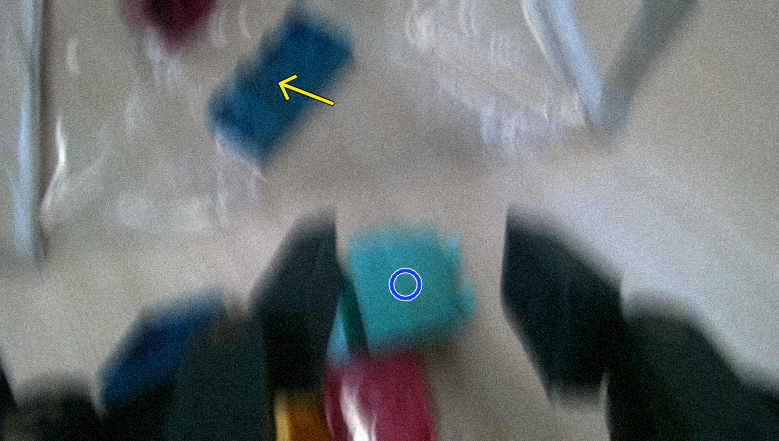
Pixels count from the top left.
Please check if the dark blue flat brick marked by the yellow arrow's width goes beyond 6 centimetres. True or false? false
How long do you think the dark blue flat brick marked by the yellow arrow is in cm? 6
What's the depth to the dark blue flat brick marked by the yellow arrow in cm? 17
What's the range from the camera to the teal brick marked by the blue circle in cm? 12
